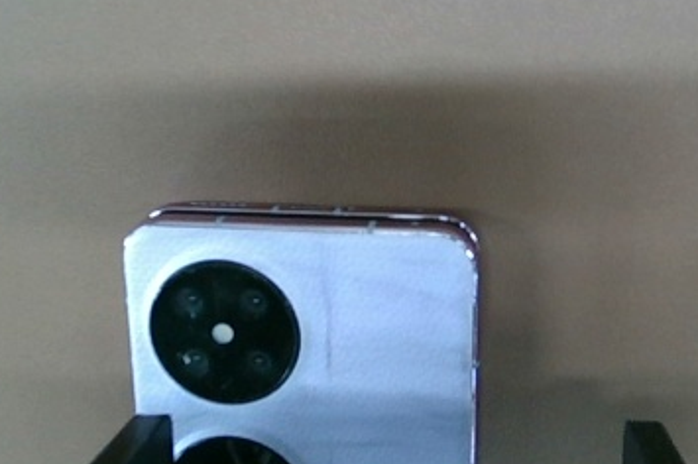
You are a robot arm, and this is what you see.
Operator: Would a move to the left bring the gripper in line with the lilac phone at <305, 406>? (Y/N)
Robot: Y.
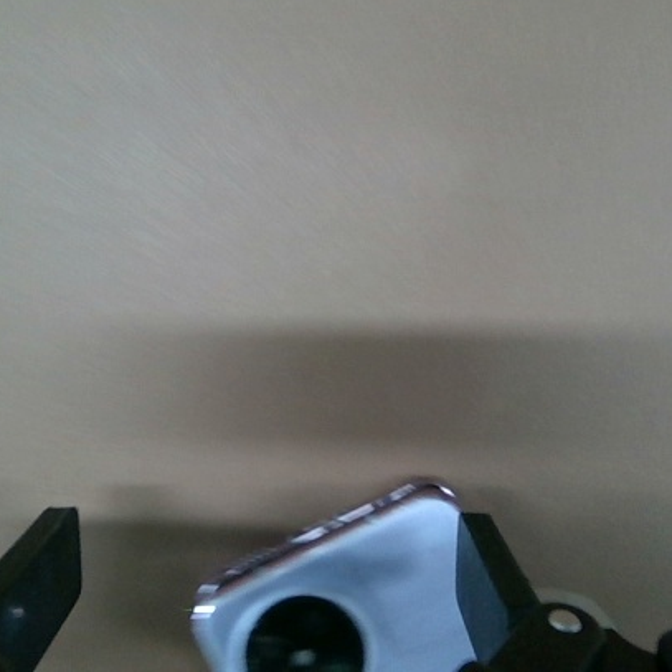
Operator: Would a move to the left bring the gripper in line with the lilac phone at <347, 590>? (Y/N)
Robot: N.
